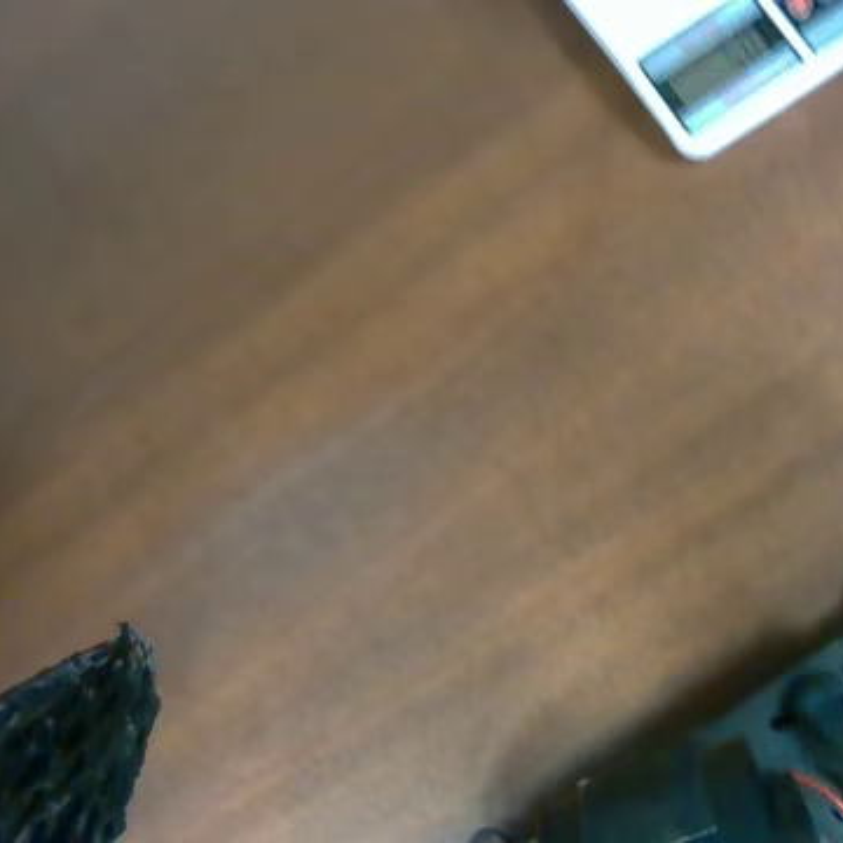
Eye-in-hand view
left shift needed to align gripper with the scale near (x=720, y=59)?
No
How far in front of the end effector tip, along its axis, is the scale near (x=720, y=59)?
359mm
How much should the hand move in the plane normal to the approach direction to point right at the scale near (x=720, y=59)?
Right by 102mm / up by 69mm
